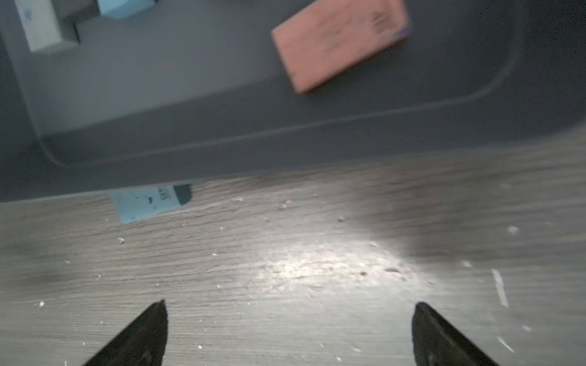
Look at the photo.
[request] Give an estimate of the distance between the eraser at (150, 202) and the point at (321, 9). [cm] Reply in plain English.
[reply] Going straight from the eraser at (150, 202) to the point at (321, 9) covers 12 cm.
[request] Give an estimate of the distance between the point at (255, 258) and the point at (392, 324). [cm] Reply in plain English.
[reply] Going straight from the point at (255, 258) to the point at (392, 324) covers 8 cm.
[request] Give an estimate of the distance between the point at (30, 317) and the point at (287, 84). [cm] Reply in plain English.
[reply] Going straight from the point at (30, 317) to the point at (287, 84) covers 29 cm.
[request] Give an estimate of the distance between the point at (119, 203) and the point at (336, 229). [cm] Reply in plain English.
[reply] Going straight from the point at (119, 203) to the point at (336, 229) covers 12 cm.
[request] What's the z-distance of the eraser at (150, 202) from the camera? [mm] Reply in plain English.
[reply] From the viewpoint of this photo, the eraser at (150, 202) is 139 mm away.
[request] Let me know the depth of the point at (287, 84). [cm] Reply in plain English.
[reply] In camera coordinates, the point at (287, 84) has a depth of 11 cm.
